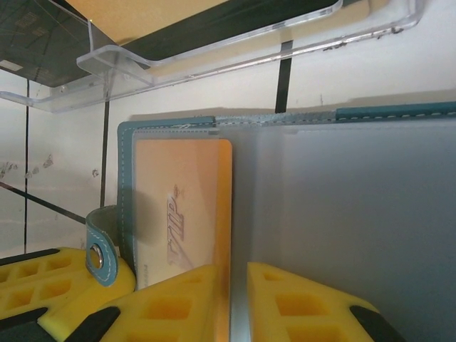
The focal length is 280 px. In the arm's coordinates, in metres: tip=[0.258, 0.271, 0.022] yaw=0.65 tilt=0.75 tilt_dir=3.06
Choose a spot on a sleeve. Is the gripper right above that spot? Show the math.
Sleeve: at (342, 206)
Going straight down, the gripper lands at: (235, 277)
Offset right in the image ≈ 0.034 m
Offset up in the image ≈ 0.025 m
Image right, in the arm's axes = (cos(yaw), sin(yaw)) = (cos(0.65), sin(0.65)) = (0.796, 0.605)
Image up, in the arm's axes = (-sin(yaw), cos(yaw)) = (-0.605, 0.796)
Move = offset right × image right + offset up × image up = 0.034 × (0.796, 0.605) + 0.025 × (-0.605, 0.796) = (0.012, 0.040) m
New position = tip + move = (0.258, 0.271) + (0.012, 0.040) = (0.270, 0.311) m
Length of the move = √(0.012² + 0.040²) = 0.042 m
Lined up (within 0.02 m)? 0.042 ≥ 0.02, so no
